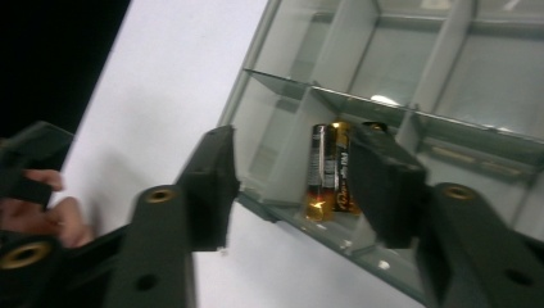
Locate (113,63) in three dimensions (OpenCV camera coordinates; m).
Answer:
(-0.202, -0.117, 0.355)

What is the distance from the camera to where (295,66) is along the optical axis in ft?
0.622

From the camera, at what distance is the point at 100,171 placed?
31.5 cm

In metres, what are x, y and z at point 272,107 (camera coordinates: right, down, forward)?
(0.001, -0.033, 0.192)

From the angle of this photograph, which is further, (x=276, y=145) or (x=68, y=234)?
(x=68, y=234)

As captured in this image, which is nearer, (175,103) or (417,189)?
(417,189)

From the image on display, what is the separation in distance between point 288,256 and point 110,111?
0.938 feet

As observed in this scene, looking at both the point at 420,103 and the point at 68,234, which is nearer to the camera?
the point at 420,103

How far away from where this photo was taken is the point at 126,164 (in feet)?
0.942

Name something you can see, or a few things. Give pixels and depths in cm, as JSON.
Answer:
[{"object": "batteries", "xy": [330, 173], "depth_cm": 14.8}]

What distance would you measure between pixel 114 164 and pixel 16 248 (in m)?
0.265

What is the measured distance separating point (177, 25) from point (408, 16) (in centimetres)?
22.7

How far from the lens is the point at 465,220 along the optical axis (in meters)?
0.061

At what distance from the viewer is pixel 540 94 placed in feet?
0.388

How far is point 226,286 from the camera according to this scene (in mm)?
187

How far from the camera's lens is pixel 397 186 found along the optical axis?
0.072m

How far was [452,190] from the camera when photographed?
7.1 centimetres

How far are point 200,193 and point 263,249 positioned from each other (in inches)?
4.47
